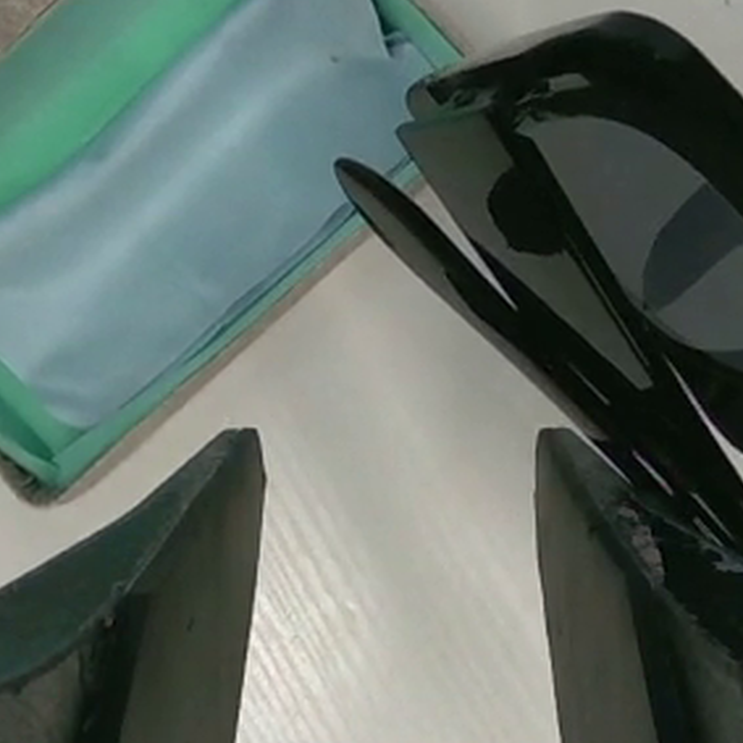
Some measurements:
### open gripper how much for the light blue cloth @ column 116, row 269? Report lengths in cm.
Something like 5.7 cm.

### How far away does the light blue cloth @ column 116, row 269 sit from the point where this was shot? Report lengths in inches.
It's roughly 10.8 in from the lens.

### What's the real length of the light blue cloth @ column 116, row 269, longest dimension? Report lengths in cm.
Maybe 13.1 cm.

